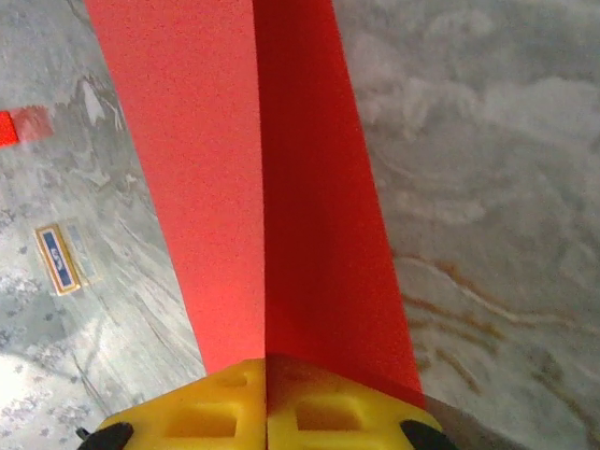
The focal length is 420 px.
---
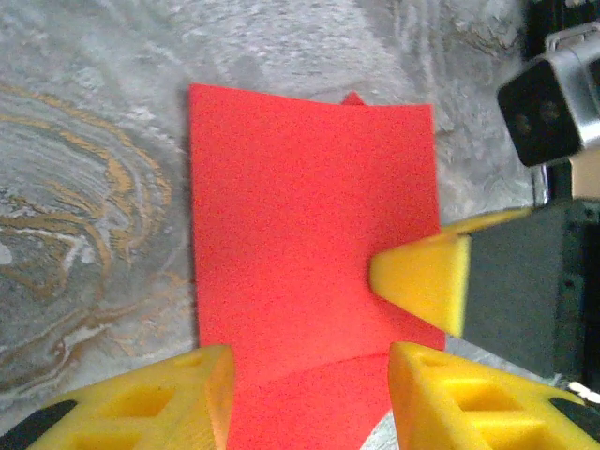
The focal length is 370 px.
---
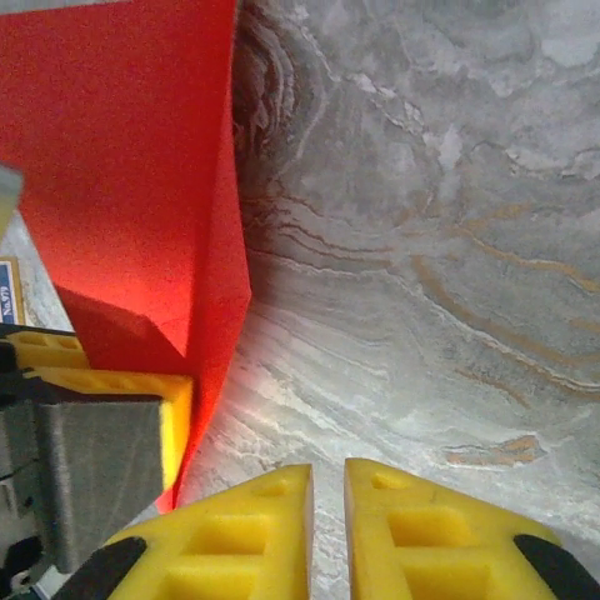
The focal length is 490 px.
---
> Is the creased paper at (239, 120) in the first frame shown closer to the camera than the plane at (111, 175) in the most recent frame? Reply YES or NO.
YES
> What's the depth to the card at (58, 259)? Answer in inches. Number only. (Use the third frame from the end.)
13.9
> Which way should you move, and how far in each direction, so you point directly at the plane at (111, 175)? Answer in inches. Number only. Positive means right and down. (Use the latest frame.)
[-2.6, -1.7]
